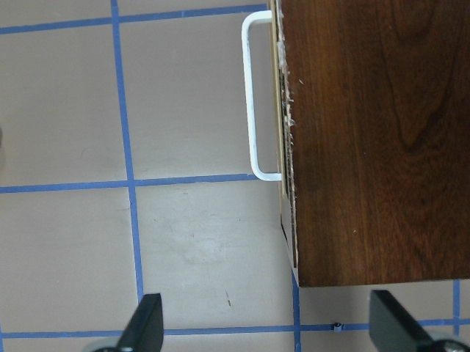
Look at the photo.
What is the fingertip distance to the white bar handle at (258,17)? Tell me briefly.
About 27.7 centimeters straight-line.
